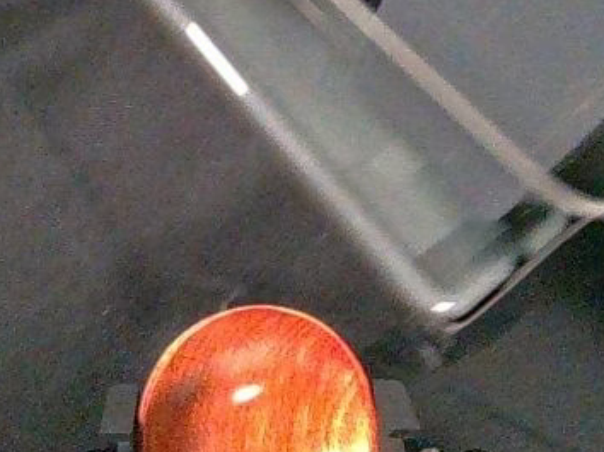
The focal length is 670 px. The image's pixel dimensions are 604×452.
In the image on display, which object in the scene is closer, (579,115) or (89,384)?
(579,115)

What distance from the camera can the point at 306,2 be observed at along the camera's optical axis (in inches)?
10.26

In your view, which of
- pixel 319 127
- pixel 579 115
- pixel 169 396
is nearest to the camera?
pixel 579 115

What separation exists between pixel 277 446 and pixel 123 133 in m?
0.113

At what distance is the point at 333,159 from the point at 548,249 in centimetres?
7.3

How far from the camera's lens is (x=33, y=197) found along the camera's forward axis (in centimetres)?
21.0

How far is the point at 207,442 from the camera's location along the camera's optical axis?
182mm

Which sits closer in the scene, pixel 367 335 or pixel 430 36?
pixel 430 36

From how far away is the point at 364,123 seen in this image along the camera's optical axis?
240mm

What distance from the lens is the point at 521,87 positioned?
156 mm

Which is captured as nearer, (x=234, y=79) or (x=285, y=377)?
(x=285, y=377)

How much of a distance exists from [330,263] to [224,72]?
7.7 cm

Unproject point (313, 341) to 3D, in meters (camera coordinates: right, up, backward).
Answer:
(0.002, -0.031, -0.185)

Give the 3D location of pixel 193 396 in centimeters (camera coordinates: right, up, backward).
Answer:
(-2.9, -4.6, -18.2)

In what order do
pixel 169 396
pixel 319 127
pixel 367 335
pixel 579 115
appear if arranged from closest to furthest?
pixel 579 115
pixel 169 396
pixel 367 335
pixel 319 127

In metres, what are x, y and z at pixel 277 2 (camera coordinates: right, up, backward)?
(-0.010, 0.088, -0.258)

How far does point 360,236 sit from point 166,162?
0.069 metres

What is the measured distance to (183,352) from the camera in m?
0.177

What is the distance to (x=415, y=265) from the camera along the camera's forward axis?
21.5cm

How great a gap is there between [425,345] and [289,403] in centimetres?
5.2

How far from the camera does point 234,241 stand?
218 mm

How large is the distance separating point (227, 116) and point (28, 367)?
4.20 inches

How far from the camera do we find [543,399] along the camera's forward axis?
21.9 cm
